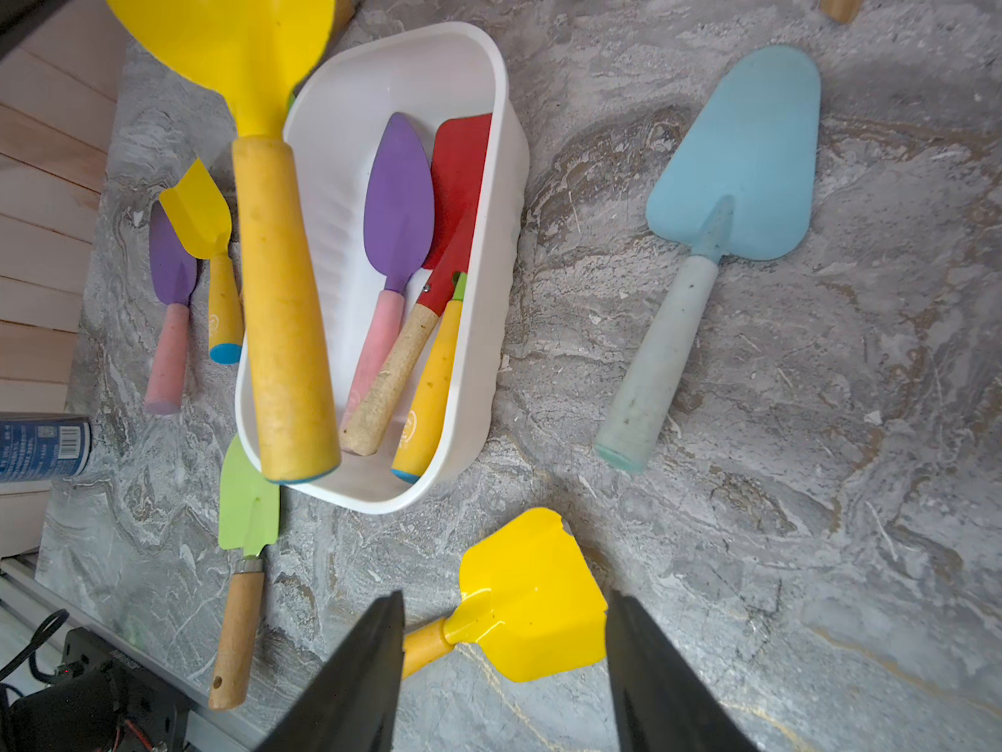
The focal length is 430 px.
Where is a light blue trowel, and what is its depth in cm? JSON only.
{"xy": [729, 202], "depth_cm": 21.6}
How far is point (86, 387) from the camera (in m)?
0.49
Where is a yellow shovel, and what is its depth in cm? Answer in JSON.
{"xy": [530, 612], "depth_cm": 23.3}
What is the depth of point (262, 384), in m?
0.13
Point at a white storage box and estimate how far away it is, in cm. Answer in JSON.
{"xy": [433, 72], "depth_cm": 27.5}
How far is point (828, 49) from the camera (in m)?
0.21
